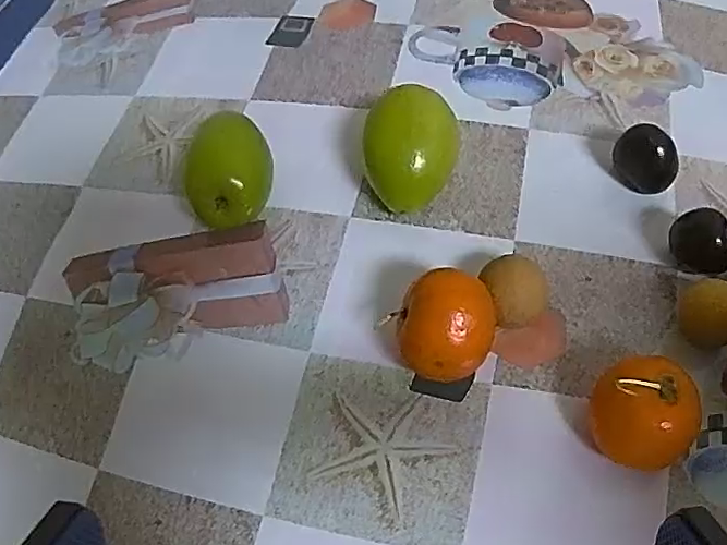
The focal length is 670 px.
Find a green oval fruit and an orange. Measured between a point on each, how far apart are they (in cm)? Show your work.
Green oval fruit: at (226, 177), depth ≈ 25.0 cm
Orange: at (643, 412), depth ≈ 19.0 cm
Difference in the image plane ≈ 16.1 cm
Depth difference = 25.0 - 19.0 = 6.0 cm
Total distance = sqrt(difference in the image plane^2 + depth difference^2) = sqrt(16.1^2 + 6.0^2) = 17.2 cm
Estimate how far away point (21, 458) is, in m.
0.23
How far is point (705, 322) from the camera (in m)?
0.22
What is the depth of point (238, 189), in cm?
25.2
